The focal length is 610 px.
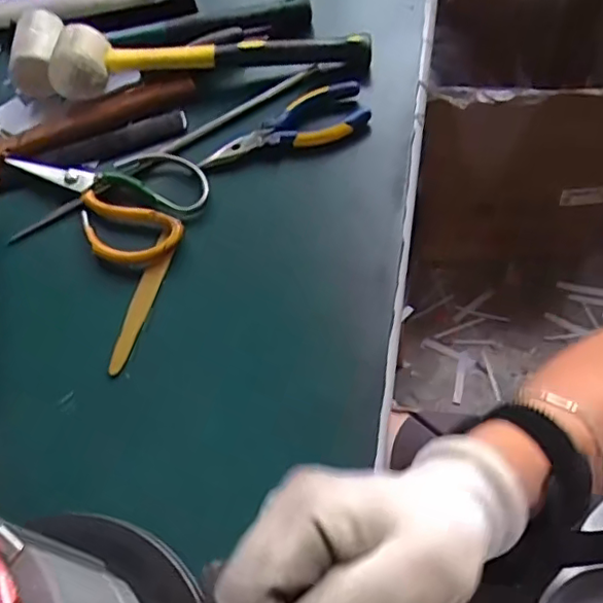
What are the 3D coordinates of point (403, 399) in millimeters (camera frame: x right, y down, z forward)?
(203, 195, 1211)

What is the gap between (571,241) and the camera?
1.256m

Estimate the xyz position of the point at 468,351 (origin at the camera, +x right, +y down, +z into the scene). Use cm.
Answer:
(33.9, 10.1, 123.9)

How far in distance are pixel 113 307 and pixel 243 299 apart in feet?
0.322

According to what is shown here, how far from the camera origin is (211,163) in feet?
1.704

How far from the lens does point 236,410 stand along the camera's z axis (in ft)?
1.445

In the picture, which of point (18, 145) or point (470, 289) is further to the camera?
point (470, 289)

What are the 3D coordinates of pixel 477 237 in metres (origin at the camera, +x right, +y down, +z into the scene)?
(0.365, -0.133, 1.262)

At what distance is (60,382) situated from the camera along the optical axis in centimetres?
44.2

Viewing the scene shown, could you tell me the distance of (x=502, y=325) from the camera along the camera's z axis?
1.246 metres

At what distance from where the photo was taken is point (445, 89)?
3.269 ft

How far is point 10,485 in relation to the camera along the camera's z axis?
423mm

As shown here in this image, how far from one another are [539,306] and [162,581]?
1.084 metres

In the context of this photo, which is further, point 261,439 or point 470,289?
point 470,289

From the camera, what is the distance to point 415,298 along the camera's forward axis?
139.0cm

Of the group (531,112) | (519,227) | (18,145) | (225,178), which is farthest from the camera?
(519,227)

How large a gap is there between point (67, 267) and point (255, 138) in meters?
0.187

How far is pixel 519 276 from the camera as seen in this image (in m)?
1.319

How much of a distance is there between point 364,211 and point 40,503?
1.041 ft

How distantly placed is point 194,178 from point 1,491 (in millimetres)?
277

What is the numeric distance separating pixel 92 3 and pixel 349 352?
1.550ft

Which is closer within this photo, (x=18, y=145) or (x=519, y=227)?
(x=18, y=145)

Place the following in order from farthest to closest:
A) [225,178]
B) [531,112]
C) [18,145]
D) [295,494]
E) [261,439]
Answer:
1. [531,112]
2. [18,145]
3. [225,178]
4. [261,439]
5. [295,494]
